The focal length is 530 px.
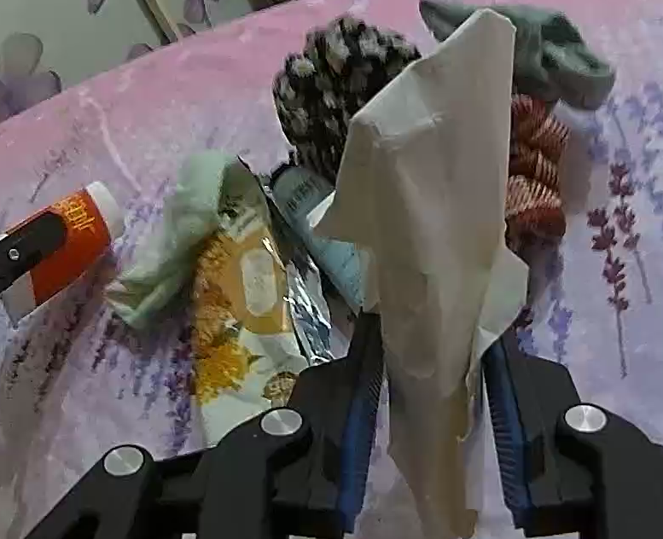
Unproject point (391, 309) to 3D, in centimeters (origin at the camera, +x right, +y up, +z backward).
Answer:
(1.1, -0.8, -10.1)

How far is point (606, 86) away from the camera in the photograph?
17.8 centimetres

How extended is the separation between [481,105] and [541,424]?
5.7 centimetres

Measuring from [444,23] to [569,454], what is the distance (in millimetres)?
221

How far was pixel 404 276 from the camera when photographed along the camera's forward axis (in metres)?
0.097

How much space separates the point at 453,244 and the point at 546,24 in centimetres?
15.0

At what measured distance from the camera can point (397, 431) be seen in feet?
0.366

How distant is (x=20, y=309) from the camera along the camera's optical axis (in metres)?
0.232

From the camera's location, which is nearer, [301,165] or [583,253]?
[583,253]

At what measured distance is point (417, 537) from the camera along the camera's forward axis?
0.144 meters

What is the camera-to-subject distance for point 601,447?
6.8 cm

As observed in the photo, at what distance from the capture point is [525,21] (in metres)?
0.188

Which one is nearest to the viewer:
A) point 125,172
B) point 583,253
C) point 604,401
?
point 604,401

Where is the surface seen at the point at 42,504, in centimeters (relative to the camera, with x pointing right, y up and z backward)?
(-14.7, -11.9, -21.3)

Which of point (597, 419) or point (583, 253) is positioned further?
point (583, 253)

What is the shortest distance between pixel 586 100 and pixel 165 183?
0.831ft

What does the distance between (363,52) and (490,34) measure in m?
0.121

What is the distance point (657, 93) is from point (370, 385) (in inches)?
8.03

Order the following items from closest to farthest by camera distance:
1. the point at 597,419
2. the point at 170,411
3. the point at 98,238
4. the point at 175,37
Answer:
the point at 597,419, the point at 170,411, the point at 98,238, the point at 175,37

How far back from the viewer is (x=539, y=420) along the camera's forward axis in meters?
0.079

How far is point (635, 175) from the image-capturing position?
182 mm

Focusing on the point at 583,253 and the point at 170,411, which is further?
the point at 170,411

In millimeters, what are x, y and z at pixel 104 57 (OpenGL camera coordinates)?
(-686, 573, -1337)
